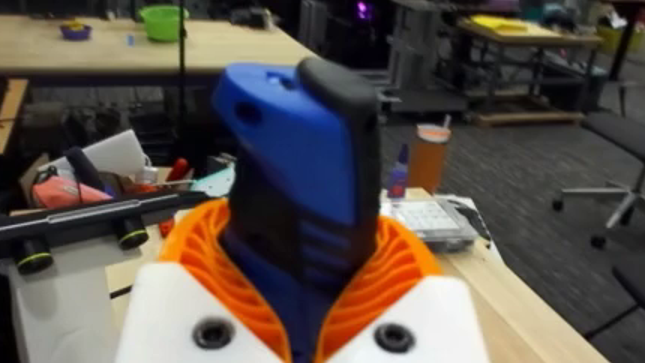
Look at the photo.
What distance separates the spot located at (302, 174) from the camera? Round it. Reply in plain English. The estimated depth of the spot located at (302, 174) from the camera is 6 inches.
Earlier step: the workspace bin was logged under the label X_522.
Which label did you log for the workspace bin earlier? The workspace bin was logged under the label X_522.
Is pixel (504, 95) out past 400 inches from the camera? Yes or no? No.
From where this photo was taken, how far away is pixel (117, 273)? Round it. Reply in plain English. Relative to the camera, pixel (117, 273) sits at a depth of 31 inches.
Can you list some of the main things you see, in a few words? Blue-and-black tool, tables, green tub, purple bowl, office chair, clear plastic case
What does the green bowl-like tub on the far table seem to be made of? Plastic
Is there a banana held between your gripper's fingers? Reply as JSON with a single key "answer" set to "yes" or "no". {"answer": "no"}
